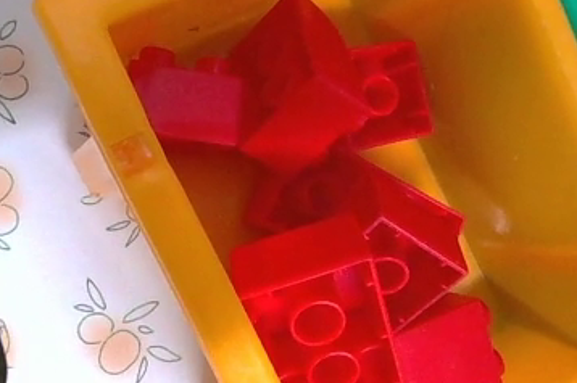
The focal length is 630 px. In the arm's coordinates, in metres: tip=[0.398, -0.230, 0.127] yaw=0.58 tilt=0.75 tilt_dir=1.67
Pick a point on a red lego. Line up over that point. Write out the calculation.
Red lego: at (307, 282)
Where the gripper would land: (243, 314)
Error right in the picture: about 0.019 m
Error up in the picture: about 0.004 m
Picture right, in the arm's axes = (cos(yaw), sin(yaw)) = (cos(0.58), sin(0.58)) = (0.836, 0.548)
Picture up, in the arm's axes = (-sin(yaw), cos(yaw)) = (-0.548, 0.836)
Move = error right * picture right + error up * picture up = 0.019 * (0.836, 0.548) + 0.004 * (-0.548, 0.836) = (0.014, 0.014) m
Goal = tip + move = (0.398, -0.230) + (0.014, 0.014) = (0.412, -0.216) m
Length of the move = sqrt(0.014^2 + 0.014^2) = 0.01980 m
Lined up already (within 0.02 m)? 0.01980 < 0.02, so yes
